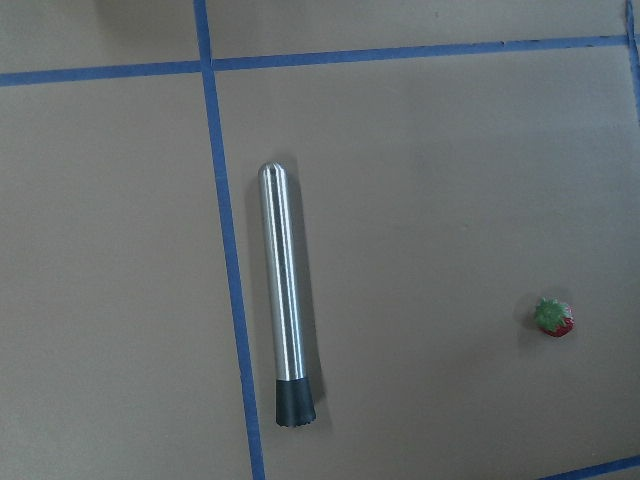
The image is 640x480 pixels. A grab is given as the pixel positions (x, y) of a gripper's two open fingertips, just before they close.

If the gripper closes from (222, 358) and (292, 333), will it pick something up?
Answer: No

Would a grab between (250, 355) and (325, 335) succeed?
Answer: Yes

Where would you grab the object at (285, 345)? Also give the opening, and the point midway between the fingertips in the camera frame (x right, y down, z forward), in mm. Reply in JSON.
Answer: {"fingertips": [[255, 293], [310, 288]], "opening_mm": 46, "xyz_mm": [-31, 40, 383]}

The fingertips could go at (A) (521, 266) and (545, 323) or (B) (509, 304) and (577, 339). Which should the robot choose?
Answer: B

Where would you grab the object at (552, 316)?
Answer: [[540, 345], [551, 287]]

